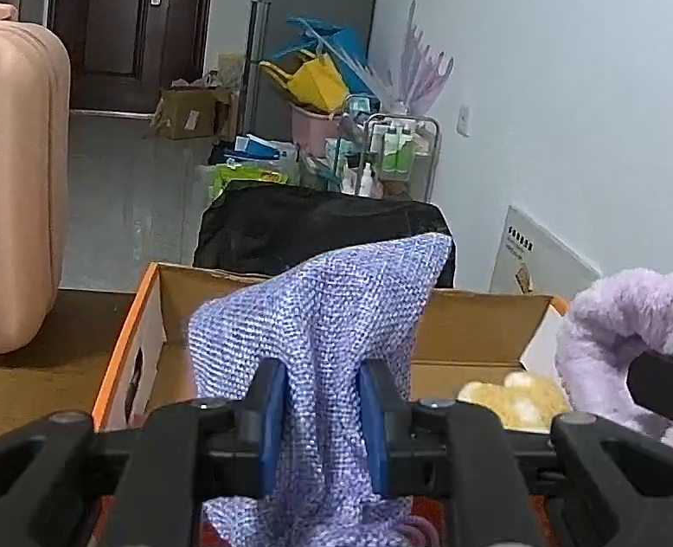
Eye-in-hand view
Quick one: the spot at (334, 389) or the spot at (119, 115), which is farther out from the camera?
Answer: The spot at (119, 115)
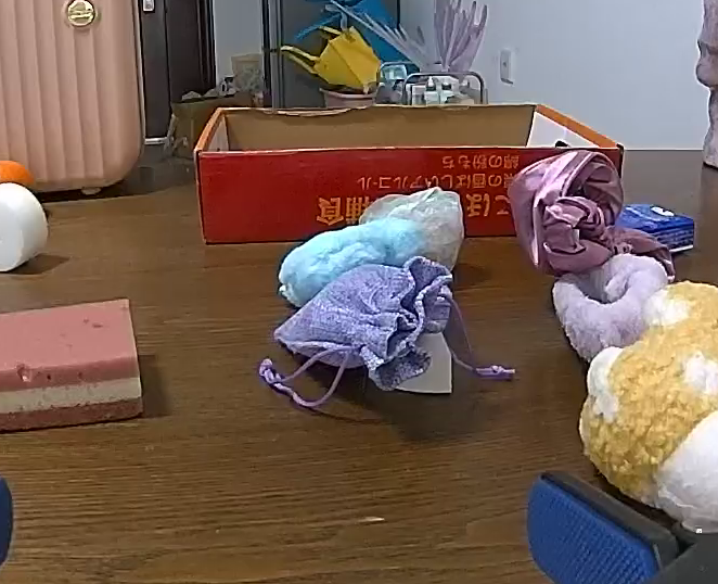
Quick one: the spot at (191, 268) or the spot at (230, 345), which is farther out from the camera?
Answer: The spot at (191, 268)
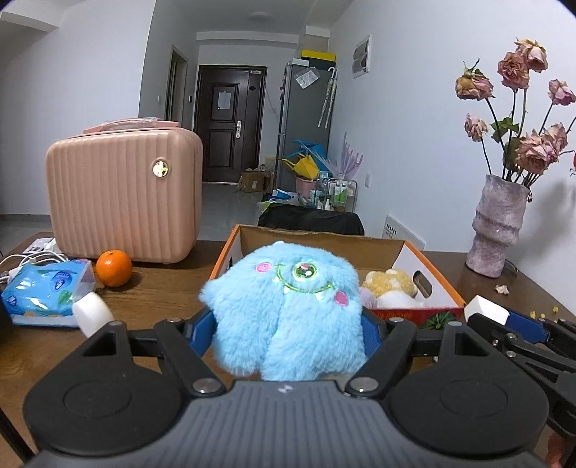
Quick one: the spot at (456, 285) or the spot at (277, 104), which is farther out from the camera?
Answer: The spot at (277, 104)
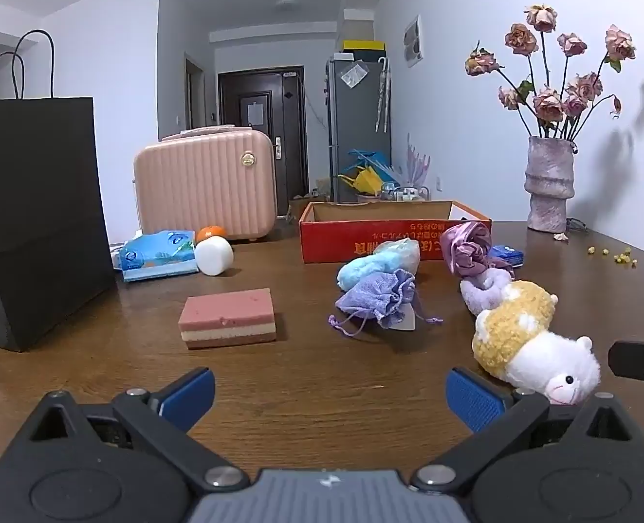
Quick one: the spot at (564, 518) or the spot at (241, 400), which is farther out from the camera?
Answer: The spot at (241, 400)
